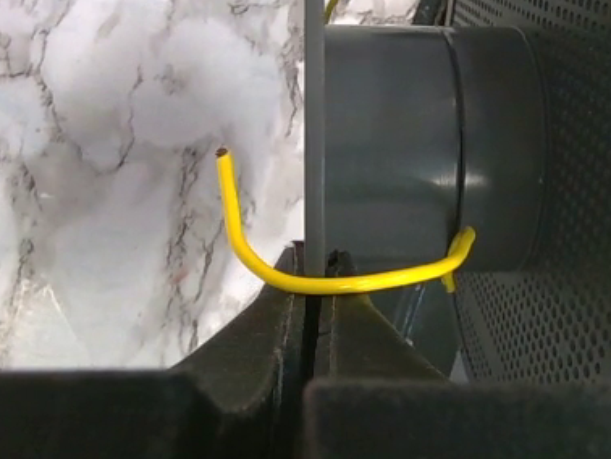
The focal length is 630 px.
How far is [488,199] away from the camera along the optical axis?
16.1cm

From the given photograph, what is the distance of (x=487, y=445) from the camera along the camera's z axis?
3.2cm

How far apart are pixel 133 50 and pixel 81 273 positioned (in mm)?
116

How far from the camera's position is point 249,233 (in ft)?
1.25

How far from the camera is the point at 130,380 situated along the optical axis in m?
0.04

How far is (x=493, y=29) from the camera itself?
174mm

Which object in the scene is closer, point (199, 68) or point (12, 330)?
point (12, 330)

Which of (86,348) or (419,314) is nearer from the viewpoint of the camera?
(86,348)

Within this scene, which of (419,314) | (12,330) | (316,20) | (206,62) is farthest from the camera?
(419,314)

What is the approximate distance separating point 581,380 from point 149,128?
0.26 m

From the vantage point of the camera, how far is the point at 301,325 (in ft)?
0.33

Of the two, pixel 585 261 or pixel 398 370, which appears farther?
pixel 585 261

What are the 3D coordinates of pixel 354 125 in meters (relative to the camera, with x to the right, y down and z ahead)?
(0.012, -0.026, 0.156)

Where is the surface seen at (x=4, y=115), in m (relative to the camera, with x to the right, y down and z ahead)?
(-0.137, -0.052, 0.294)

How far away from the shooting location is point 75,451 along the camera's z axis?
0.03 meters

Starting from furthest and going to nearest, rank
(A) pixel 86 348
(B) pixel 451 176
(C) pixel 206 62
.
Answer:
(C) pixel 206 62 > (A) pixel 86 348 > (B) pixel 451 176

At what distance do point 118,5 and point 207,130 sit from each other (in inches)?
3.12

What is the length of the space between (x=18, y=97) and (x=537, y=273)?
0.25 meters

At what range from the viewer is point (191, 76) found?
0.35 metres

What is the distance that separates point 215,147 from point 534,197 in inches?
9.10

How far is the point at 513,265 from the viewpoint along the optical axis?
0.565ft

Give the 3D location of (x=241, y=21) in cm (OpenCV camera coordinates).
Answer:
(-3.7, -12.0, 36.1)

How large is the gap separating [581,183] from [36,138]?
0.25m
